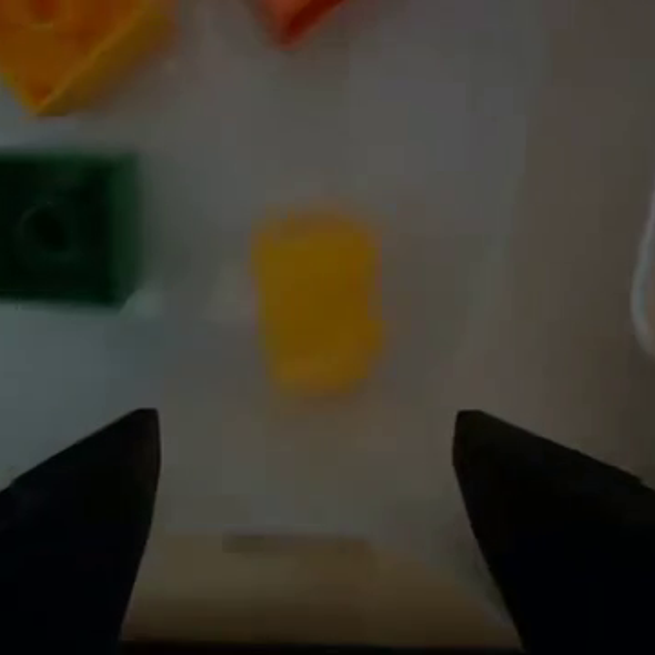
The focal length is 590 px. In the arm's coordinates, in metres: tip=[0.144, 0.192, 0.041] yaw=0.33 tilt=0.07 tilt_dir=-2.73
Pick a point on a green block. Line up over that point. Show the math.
Green block: at (48, 222)
Where the gripper would land: (313, 385)
Gap right in the picture ~ -0.059 m
Gap up in the picture ~ 0.033 m
Picture right, in the arm's axes = (cos(yaw), sin(yaw)) = (cos(0.33), sin(0.33)) = (0.946, 0.324)
Picture up, in the arm's axes = (-sin(yaw), cos(yaw)) = (-0.324, 0.946)
Move = gap right * picture right + gap up * picture up = -0.059 * (0.946, 0.324) + 0.033 * (-0.324, 0.946) = (-0.067, 0.012) m
Target = tip + move = (0.144, 0.192) + (-0.067, 0.012) = (0.077, 0.204) m
Distance to move = sqrt((-0.067)**2 + 0.012**2) = 0.068 m
Lined up already (within 0.02 m)? 0.068 >= 0.02, so no
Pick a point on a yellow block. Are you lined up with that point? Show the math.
Yellow block: at (313, 299)
Where the gripper would land: (313, 385)
Gap right in the picture ~ -0.001 m
Gap up in the picture ~ 0.019 m
Picture right, in the arm's axes = (cos(yaw), sin(yaw)) = (cos(0.33), sin(0.33)) = (0.946, 0.324)
Picture up, in the arm's axes = (-sin(yaw), cos(yaw)) = (-0.324, 0.946)
Move = gap right * picture right + gap up * picture up = -0.001 * (0.946, 0.324) + 0.019 * (-0.324, 0.946) = (-0.007, 0.018) m
Target = tip + move = (0.144, 0.192) + (-0.007, 0.018) = (0.137, 0.210) m
Distance to move = sqrt((-0.007)**2 + 0.018**2) = 0.019 m
Lined up (within 0.02 m)? 0.019 < 0.02, so yes
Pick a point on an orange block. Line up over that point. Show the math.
Orange block: at (50, 37)
Where the gripper would land: (313, 385)
Gap right in the picture ~ -0.055 m
Gap up in the picture ~ 0.070 m
Picture right, in the arm's axes = (cos(yaw), sin(yaw)) = (cos(0.33), sin(0.33)) = (0.946, 0.324)
Picture up, in the arm's axes = (-sin(yaw), cos(yaw)) = (-0.324, 0.946)
Move = gap right * picture right + gap up * picture up = -0.055 * (0.946, 0.324) + 0.070 * (-0.324, 0.946) = (-0.075, 0.048) m
Target = tip + move = (0.144, 0.192) + (-0.075, 0.048) = (0.069, 0.240) m
Distance to move = sqrt((-0.075)**2 + 0.048**2) = 0.089 m
Lined up already (within 0.02 m)? 0.089 >= 0.02, so no
